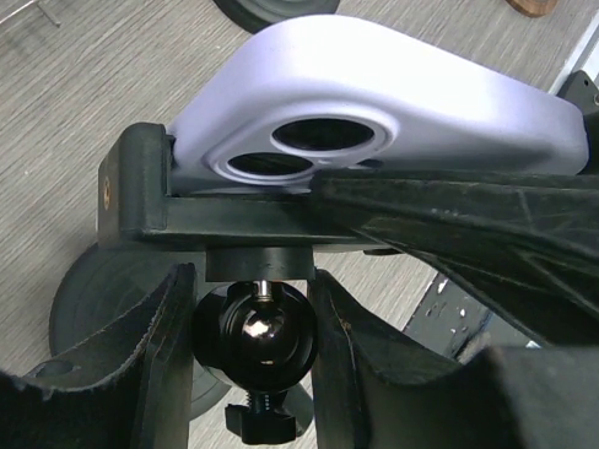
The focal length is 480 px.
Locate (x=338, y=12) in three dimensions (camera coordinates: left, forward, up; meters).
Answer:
(-0.029, 0.367, 0.162)

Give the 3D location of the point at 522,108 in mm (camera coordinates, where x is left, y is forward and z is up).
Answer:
(-37, 83, 20)

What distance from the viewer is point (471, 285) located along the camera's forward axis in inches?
4.07

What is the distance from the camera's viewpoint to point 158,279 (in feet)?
0.869

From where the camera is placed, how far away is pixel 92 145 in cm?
26.7

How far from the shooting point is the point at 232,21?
0.321 meters

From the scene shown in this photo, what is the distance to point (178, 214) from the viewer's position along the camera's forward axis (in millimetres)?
93

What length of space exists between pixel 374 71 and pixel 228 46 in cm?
27.6

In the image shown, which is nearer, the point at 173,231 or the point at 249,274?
the point at 173,231

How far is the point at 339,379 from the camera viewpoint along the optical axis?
0.287ft

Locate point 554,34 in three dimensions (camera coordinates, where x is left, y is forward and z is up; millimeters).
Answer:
(-255, 496, 191)

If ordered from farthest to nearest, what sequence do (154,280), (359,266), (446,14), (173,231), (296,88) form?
1. (446,14)
2. (359,266)
3. (154,280)
4. (173,231)
5. (296,88)

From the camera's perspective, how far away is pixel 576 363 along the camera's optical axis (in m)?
0.036

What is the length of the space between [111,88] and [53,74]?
0.105 ft

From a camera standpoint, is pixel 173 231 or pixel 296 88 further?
pixel 173 231

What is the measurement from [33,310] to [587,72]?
552 mm

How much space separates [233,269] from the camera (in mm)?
113

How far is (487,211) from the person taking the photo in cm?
7.6

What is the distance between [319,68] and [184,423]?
0.084 metres

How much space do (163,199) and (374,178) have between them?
0.040 metres

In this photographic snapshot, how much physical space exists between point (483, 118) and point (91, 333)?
0.752ft

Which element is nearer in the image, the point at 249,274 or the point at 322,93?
the point at 322,93

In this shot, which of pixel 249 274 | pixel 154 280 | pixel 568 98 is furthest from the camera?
pixel 568 98
